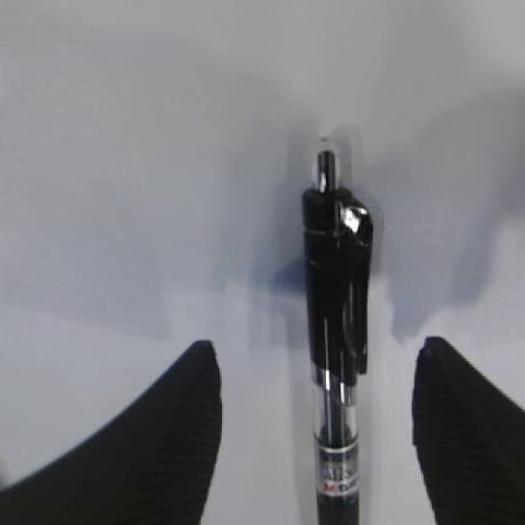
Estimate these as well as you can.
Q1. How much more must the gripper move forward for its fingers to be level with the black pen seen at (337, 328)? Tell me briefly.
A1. 6 millimetres more.

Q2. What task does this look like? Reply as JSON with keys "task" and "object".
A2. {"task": "likely lining up to pick up", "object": "black pen"}

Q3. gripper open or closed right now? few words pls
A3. open, nothing gripped

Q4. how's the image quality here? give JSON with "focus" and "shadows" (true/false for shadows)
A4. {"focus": "soft, a bit blurry", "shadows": true}

